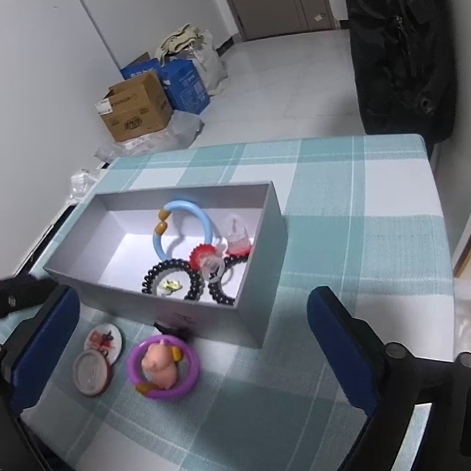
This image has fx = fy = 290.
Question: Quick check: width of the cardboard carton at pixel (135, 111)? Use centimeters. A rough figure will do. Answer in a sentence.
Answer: The width across the cardboard carton at pixel (135, 111) works out to 30 cm.

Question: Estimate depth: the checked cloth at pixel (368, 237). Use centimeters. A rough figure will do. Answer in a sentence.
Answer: From where the picture was taken, the checked cloth at pixel (368, 237) is about 20 cm away.

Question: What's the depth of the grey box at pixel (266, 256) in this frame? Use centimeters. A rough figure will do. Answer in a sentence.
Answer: From the look of it, the grey box at pixel (266, 256) is 18 cm from the camera.

